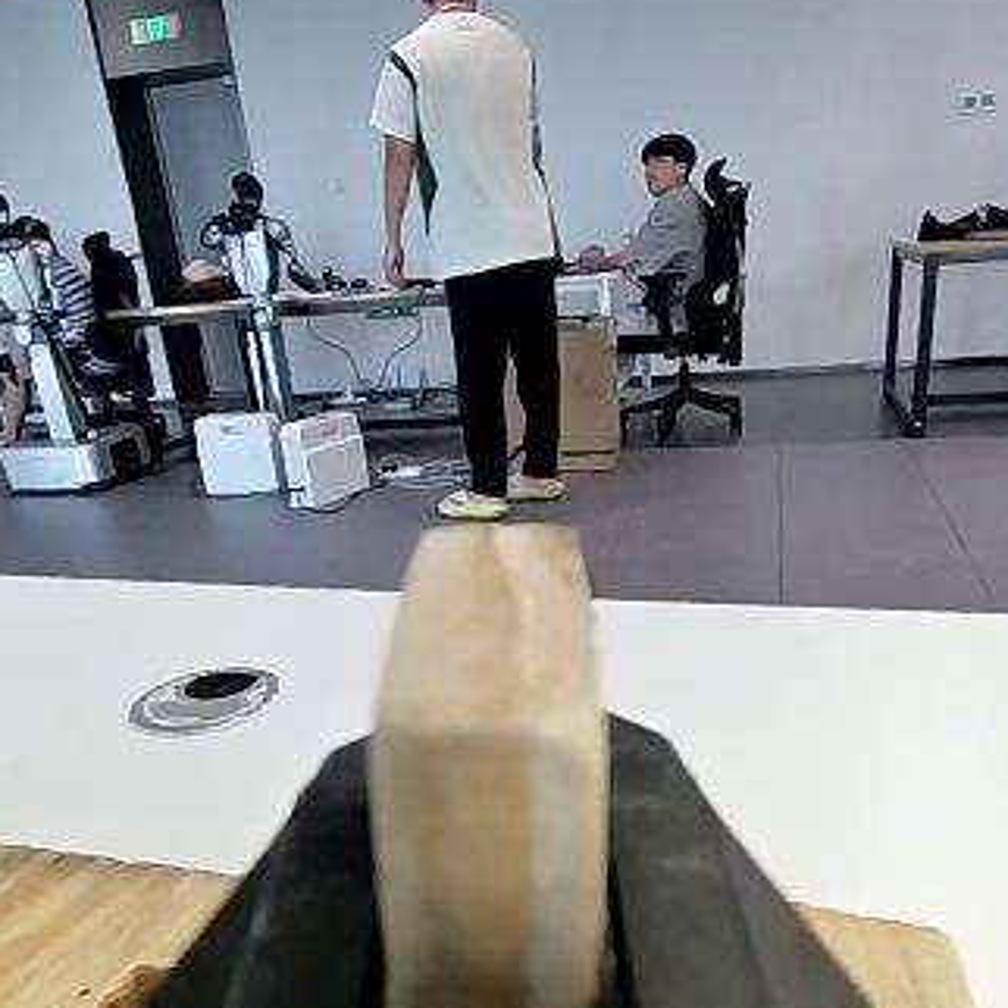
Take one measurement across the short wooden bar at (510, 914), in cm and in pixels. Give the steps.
True size ≈ 1.5 cm
Edges: (378, 916), (607, 913)
Size in pixels = √((607 − 378)² + (916 − 913)²) = 229 px
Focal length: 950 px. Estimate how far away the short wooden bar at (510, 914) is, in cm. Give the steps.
Distance = focal length × true size / size in pixels = 950 × 1.5 / 229 = 6.2 cm
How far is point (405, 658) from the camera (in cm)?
6.4
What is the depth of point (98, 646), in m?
0.44
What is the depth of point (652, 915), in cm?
6.2
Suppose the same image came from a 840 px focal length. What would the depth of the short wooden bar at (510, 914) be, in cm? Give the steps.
Distance = focal length × true size / size in pixels = 840 × 1.5 / 229 = 5.5 cm
